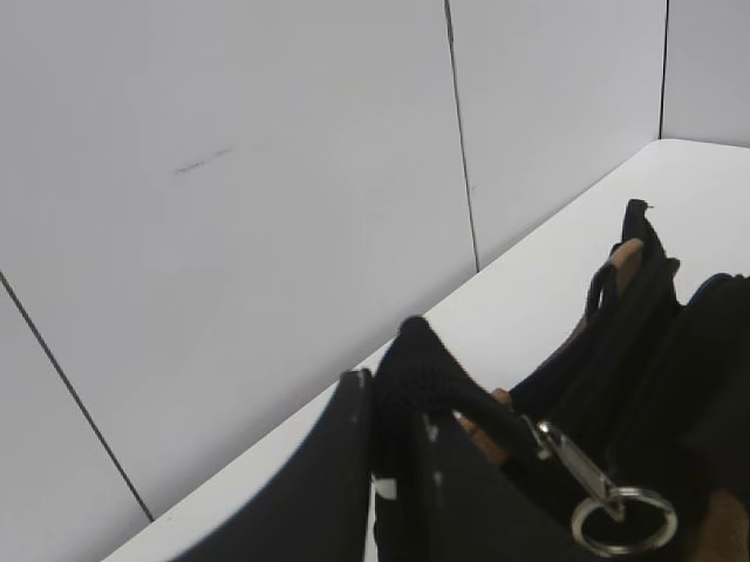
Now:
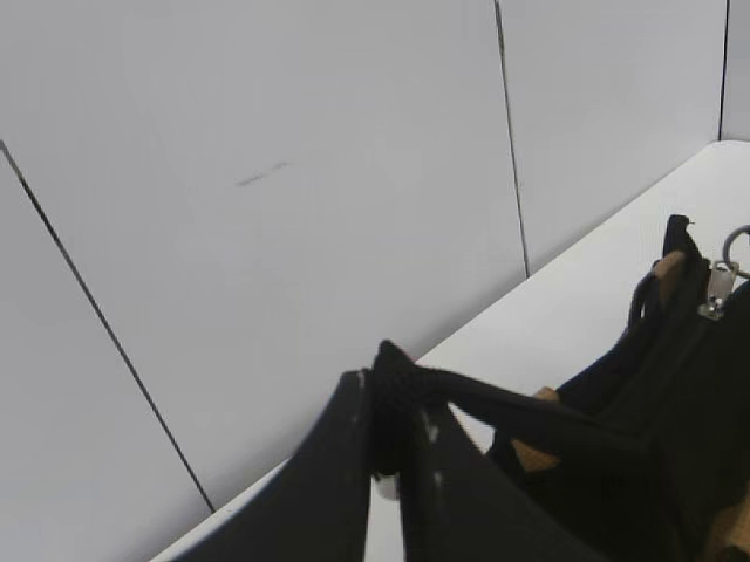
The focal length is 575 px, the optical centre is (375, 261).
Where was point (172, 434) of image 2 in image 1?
[106, 443]
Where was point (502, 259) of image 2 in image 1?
[453, 254]
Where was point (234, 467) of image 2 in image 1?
[176, 476]
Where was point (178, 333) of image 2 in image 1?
[111, 332]
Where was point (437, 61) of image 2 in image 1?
[387, 49]
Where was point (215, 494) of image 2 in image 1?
[153, 503]
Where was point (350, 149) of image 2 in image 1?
[298, 137]
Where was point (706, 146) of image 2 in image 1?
[648, 144]
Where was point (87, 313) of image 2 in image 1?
[6, 311]
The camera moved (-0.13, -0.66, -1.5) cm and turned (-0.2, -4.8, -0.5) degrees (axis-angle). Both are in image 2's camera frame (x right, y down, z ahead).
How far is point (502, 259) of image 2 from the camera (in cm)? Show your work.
In image 1: (453, 254)
Lens distortion: small
Corrected for the turn = (453, 254) rotated by (0.2, 4.8, 0.5) degrees = (503, 253)
Disparity in y = 253 − 259 = -6 px, too small to triangulate
Depth by eye ≈ 57.4 cm
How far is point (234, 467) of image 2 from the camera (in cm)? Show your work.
In image 1: (176, 476)
Lens distortion: small
Corrected for the turn = (176, 476) rotated by (0.2, 4.8, 0.5) degrees = (227, 467)
Disparity in x = 227 − 234 = -7 px, too small to triangulate
Depth by eye ≈ 44.6 cm
